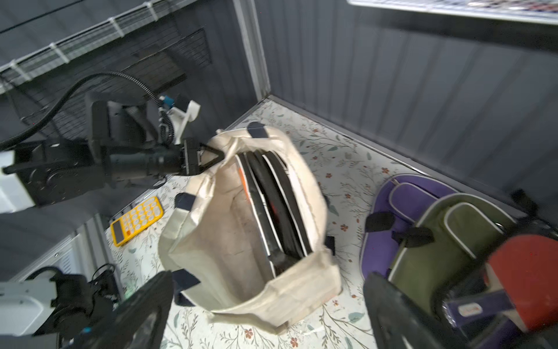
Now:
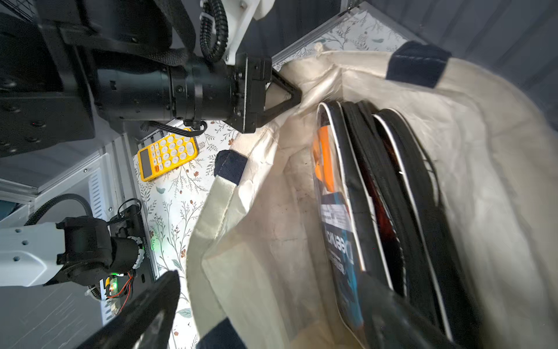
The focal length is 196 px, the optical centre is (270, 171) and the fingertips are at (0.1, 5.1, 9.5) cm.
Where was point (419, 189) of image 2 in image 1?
[284, 185]
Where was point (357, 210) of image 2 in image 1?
[256, 202]
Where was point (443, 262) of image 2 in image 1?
[298, 218]
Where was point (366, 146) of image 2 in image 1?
[258, 170]
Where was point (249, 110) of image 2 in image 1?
[189, 164]
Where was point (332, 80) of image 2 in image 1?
[236, 143]
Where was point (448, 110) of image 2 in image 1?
[280, 145]
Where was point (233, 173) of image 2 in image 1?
[187, 205]
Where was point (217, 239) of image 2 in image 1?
[177, 239]
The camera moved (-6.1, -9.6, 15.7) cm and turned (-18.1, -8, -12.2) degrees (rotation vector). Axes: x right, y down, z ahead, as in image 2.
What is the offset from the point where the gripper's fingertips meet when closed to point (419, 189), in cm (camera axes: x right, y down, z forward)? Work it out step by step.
In image 1: (284, 185)
Lens distortion: small
Corrected for the turn = (284, 185) rotated by (18.1, 8, 12.2) degrees = (316, 128)
Shift in x = 316 - 419 = -103 px
Pixels from centre = 316 - 270 = 46 px
Depth = (focal length * move right - pixels from centre * move ahead) / shift = (196 * (-6.1) - 46 * 15.7) / (-103) = (-1195.6 - 722.2) / (-103) = -1917.8 / (-103) = 18.6 cm
Right of the camera = (x - centre x) * depth / focal length = (419 - 270) * 18.6 / 196 = 14.1 cm
Down from the camera = (y - centre y) * depth / focal length = (189 - 171) * 18.6 / 196 = 1.7 cm
Offset = (right, down, depth) - fingertips = (14.1, 1.7, 18.6) - (0.1, 5.1, 9.5) = (14.0, -3.4, 9.1) cm
If I closed now, would that point be between the fingertips? no
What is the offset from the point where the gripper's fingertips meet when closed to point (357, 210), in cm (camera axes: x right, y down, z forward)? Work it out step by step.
In image 1: (256, 202)
Lens distortion: small
Corrected for the turn = (256, 202) rotated by (18.1, 8, 12.2) degrees = (284, 139)
Shift in x = 284 - 357 = -73 px
Pixels from centre = 284 - 270 = 14 px
Depth = (focal length * move right - pixels from centre * move ahead) / shift = (196 * (-6.1) - 14 * 15.7) / (-73) = (-1195.6 - 219.8) / (-73) = -1415.4 / (-73) = 19.4 cm
Right of the camera ~ 8.7 cm
Down from the camera ~ 3.7 cm
Offset = (right, down, depth) - fingertips = (8.7, 3.7, 19.4) - (0.1, 5.1, 9.5) = (8.6, -1.4, 9.9) cm
If I closed now, would that point be between the fingertips? no
